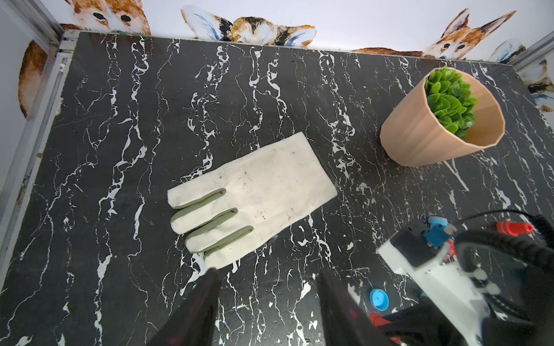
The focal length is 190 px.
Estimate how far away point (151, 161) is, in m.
0.316
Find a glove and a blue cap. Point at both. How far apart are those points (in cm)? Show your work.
Glove: at (237, 204), depth ≈ 30.4 cm
Blue cap: at (378, 296), depth ≈ 29.9 cm
Offset across the image ≈ 25.5 cm
Depth offset = 30.4 − 29.9 = 0.5 cm
Distance = √(offset across the image² + depth offset²) = √(25.5² + 0.5²) = 25.5 cm
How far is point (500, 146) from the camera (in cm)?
44.9
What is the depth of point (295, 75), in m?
0.424
